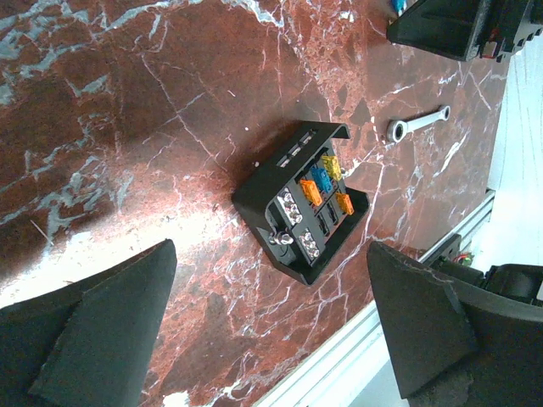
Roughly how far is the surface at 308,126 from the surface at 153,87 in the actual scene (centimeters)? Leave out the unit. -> 10.9
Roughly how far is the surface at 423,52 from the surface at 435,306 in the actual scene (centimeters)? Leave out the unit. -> 32.5
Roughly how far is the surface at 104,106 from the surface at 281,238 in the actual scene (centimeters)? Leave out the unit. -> 12.8
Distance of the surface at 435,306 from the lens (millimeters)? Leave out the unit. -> 90
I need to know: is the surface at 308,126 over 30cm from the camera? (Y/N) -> N.
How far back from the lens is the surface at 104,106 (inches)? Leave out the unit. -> 5.8
